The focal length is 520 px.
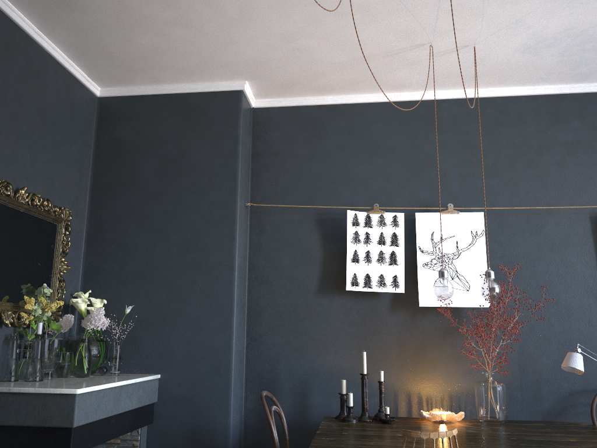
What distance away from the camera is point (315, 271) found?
12.1 feet

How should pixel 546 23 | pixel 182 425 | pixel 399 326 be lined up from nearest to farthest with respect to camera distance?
pixel 546 23
pixel 182 425
pixel 399 326

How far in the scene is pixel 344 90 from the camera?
3810 millimetres

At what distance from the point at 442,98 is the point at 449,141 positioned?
33cm

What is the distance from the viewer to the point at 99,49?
10.8 feet

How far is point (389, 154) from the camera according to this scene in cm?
378

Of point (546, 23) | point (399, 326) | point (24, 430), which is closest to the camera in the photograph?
point (24, 430)

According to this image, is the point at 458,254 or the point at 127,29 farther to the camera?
the point at 458,254

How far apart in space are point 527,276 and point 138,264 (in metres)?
2.64

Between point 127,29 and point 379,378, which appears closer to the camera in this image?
point 127,29

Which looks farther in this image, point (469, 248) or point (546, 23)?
point (469, 248)

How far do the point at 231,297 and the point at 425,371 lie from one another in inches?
54.6

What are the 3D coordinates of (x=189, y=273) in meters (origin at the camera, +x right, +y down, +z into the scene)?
(-0.74, 0.28, 3.48)

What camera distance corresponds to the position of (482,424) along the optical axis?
3016 millimetres

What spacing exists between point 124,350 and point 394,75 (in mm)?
2617

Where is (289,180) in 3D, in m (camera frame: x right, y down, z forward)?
(-0.07, -0.38, 3.84)

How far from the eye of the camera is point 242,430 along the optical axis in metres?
3.52

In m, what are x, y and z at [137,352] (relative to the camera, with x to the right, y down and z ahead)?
(-1.06, 0.79, 3.41)

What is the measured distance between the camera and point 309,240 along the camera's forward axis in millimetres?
3729

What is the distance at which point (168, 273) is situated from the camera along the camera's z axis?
3.50m

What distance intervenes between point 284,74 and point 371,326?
184 cm

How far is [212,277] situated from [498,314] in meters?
1.83

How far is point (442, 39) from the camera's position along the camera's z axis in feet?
10.3
